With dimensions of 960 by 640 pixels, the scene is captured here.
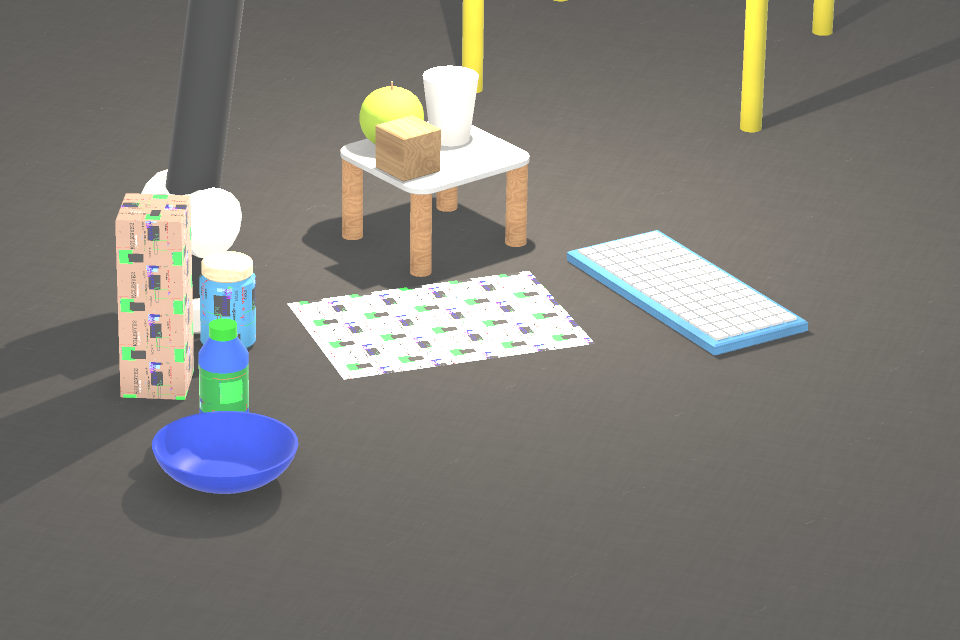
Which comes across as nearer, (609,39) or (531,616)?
(531,616)

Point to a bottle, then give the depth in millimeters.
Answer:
(223, 369), 3835 millimeters

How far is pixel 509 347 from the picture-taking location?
4.060 metres

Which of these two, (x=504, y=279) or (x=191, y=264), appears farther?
(x=504, y=279)

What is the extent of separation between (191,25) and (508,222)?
518 mm

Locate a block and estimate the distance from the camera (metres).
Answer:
(407, 148), 4.184 metres

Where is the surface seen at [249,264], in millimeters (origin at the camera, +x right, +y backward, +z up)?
(-255, -4007, 61)

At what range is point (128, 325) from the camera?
12.770 ft

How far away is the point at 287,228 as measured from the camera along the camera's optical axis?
4.353 m

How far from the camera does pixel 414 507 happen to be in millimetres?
3710

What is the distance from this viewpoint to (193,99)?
13.130 feet

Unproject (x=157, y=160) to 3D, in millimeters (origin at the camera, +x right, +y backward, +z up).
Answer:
(-404, -4540, 200)

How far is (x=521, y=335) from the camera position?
4.089 metres

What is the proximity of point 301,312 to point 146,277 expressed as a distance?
31.1 cm

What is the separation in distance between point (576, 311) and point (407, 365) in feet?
0.795

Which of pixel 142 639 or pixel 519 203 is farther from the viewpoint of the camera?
pixel 519 203

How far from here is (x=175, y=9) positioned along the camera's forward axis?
5038mm

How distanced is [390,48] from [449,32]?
0.338ft

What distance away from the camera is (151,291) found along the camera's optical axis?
3.874 m
